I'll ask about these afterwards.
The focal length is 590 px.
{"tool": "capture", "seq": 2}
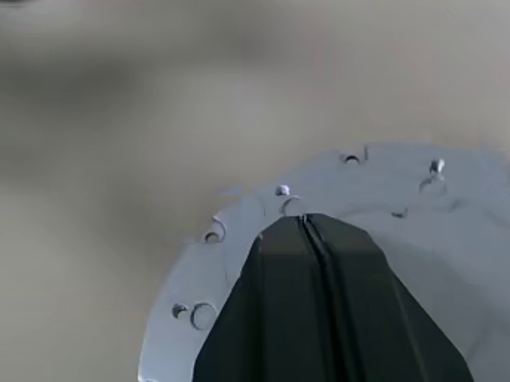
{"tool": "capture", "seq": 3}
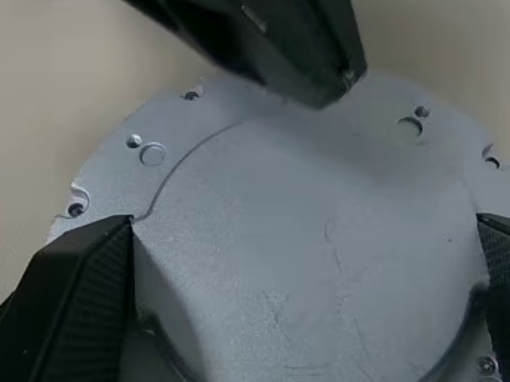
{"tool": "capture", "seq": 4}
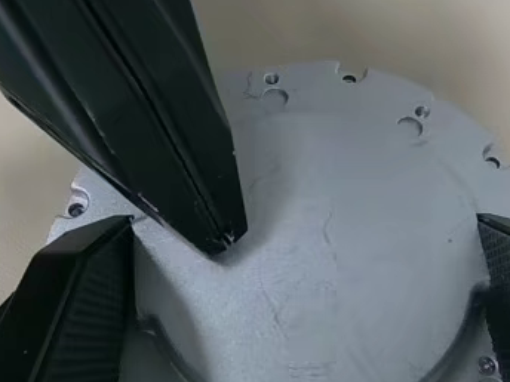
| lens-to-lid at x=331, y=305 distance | 9.1 cm |
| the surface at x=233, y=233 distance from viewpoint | 9.3 cm |
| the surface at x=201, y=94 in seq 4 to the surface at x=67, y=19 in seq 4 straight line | 2.2 cm |
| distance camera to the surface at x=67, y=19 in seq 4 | 8.1 cm |
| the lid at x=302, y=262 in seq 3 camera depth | 9.3 cm |
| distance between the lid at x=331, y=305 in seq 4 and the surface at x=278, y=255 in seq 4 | 1.1 cm |
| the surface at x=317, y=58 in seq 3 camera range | 7.3 cm |
